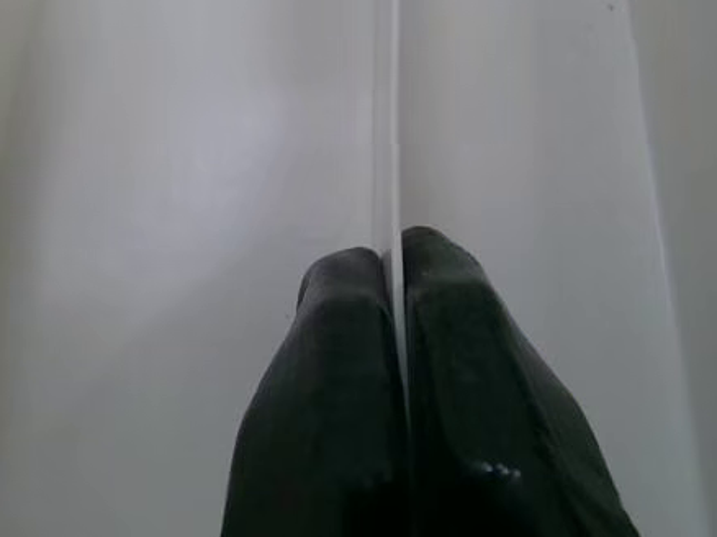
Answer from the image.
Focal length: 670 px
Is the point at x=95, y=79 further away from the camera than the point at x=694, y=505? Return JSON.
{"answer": true}

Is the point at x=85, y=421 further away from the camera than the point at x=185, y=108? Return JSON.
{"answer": false}

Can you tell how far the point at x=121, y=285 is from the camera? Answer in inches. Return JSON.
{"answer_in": 4.9}

